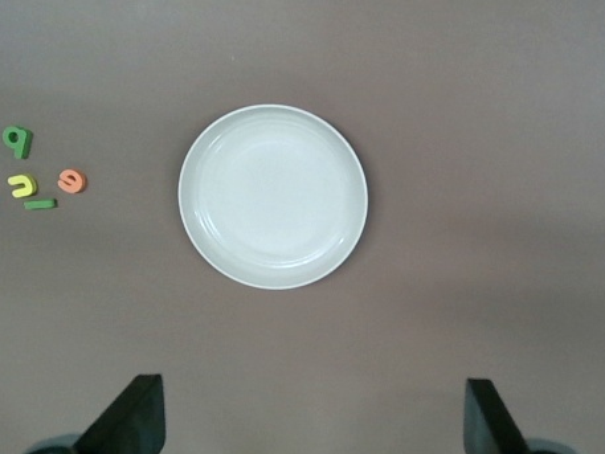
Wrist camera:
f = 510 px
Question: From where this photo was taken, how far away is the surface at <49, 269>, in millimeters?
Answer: Roughly 618mm from the viewpoint.

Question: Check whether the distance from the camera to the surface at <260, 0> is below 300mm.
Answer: No.

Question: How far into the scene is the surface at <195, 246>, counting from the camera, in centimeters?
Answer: 59.3cm, roughly.

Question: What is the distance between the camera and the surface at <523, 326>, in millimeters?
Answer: The depth is 578mm.

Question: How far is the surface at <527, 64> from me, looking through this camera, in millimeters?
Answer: Depth: 501mm.

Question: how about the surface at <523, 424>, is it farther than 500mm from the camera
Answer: Yes.

